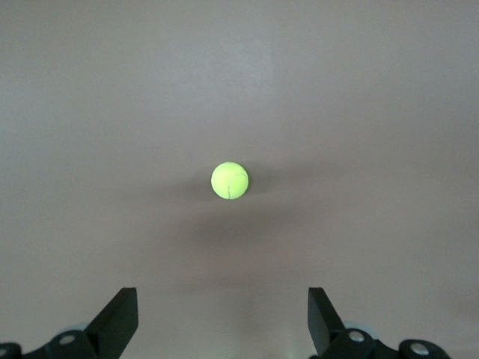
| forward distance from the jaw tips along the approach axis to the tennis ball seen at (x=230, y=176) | 33.8 centimetres |
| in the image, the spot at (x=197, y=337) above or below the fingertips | below |
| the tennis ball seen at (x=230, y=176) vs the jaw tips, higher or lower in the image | higher |
